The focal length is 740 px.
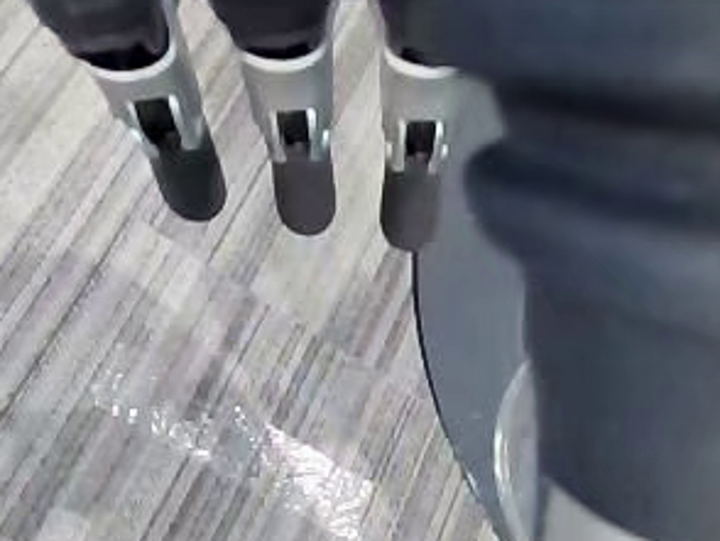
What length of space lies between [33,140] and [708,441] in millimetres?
632

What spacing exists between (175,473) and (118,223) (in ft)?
0.685

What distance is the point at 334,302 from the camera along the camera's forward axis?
0.690 meters

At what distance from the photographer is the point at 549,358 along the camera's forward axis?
0.062m

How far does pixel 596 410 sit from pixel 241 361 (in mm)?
590

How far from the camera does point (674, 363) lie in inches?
2.12

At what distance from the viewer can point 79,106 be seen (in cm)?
63.4

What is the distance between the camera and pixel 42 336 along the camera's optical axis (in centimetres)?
56.7

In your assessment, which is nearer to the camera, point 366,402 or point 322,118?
point 322,118

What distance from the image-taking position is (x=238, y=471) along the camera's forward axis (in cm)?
60.4

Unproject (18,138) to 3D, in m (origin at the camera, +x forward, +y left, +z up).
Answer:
(0.603, 0.267, 0.100)

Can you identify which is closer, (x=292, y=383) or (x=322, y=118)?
(x=322, y=118)

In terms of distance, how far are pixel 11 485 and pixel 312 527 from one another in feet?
0.791

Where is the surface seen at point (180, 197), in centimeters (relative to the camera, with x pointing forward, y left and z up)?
(17.8, 4.2, 1.6)

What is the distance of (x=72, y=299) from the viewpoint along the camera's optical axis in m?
0.585

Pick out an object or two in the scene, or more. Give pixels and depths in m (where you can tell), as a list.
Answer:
- round door (456, 336)
- floor (3, 407): 0.541 m

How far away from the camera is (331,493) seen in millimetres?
636

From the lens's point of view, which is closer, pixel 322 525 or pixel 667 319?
pixel 667 319
